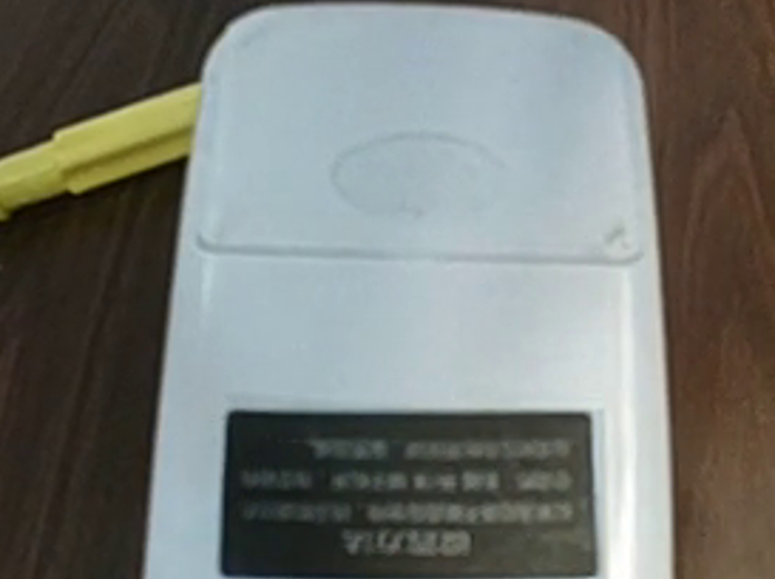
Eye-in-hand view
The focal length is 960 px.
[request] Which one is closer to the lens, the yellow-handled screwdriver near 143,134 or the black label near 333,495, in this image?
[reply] black label
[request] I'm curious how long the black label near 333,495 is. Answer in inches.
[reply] 1.4
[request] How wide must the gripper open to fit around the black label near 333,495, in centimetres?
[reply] 1.6
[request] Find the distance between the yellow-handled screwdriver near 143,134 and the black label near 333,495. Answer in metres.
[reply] 0.193
